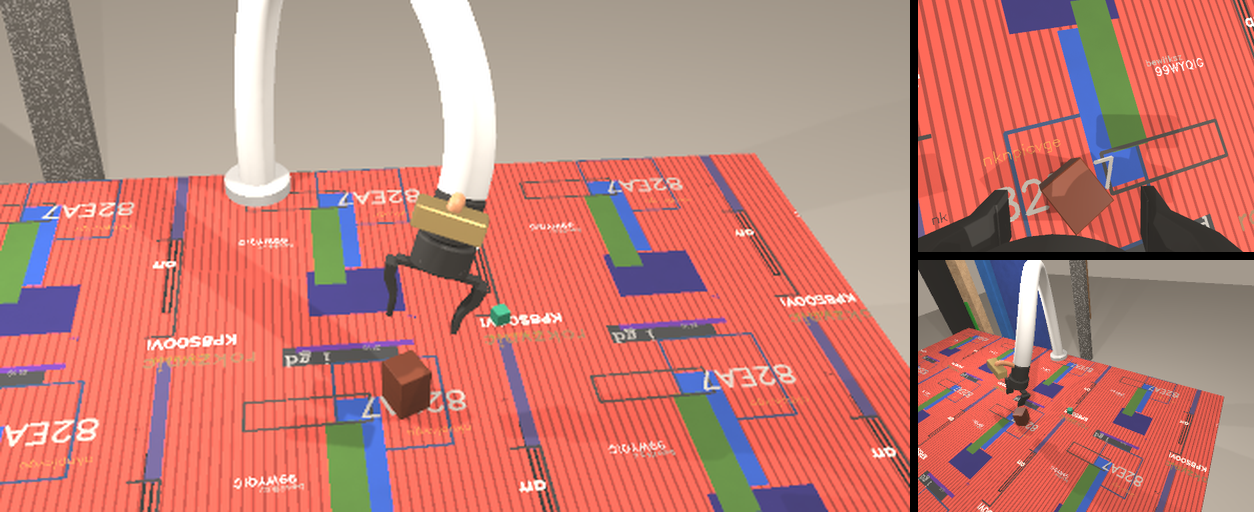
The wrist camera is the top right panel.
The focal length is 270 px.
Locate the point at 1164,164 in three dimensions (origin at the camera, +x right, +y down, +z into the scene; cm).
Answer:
(7.9, 3.9, 27.1)

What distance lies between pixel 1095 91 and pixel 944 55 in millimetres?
141

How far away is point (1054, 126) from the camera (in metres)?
0.255

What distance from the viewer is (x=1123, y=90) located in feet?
0.898

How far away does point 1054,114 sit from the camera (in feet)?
0.843

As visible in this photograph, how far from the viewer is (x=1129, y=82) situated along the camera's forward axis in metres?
0.276

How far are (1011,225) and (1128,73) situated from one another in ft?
0.593

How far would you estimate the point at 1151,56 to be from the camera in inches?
11.24

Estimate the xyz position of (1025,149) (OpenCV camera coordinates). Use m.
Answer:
(-0.054, 0.021, 0.248)

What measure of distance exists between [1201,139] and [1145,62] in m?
0.101

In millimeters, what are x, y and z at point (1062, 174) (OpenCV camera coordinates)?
(-16, 35, 197)

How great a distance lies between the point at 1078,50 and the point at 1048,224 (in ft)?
0.549

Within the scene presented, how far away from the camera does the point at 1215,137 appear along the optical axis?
11.30 inches

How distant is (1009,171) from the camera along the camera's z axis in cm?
24.3

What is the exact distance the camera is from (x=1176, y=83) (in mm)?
287

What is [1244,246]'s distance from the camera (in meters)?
0.276
